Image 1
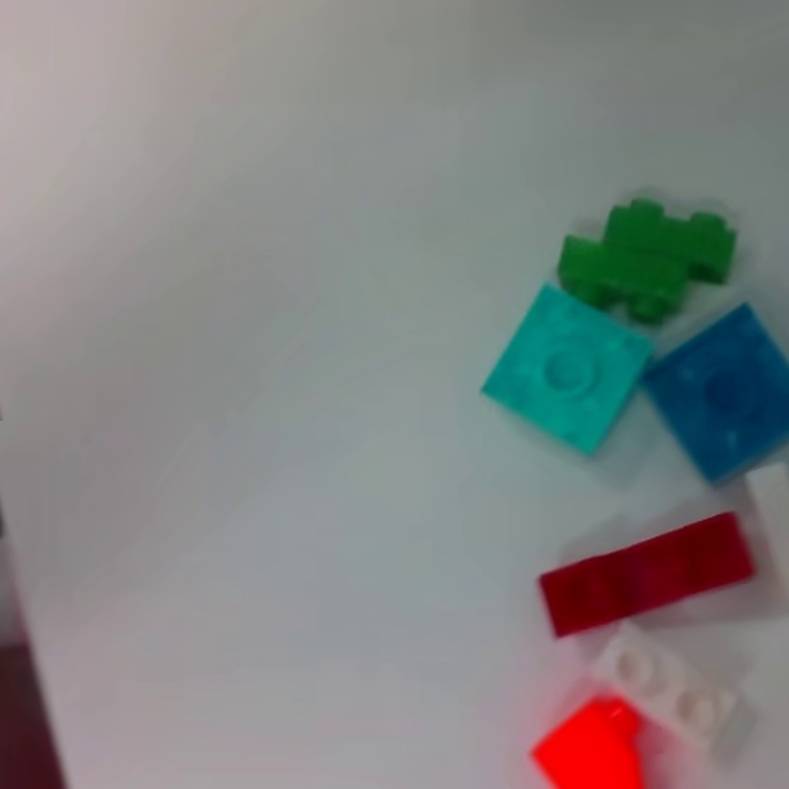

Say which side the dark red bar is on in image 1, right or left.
right
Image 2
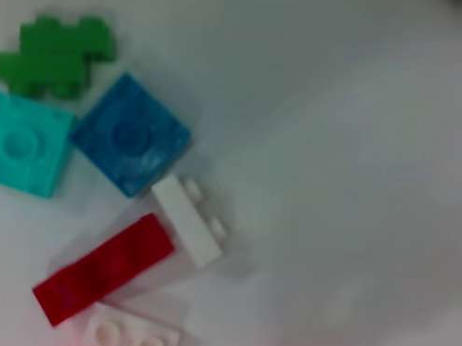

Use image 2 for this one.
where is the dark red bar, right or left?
left
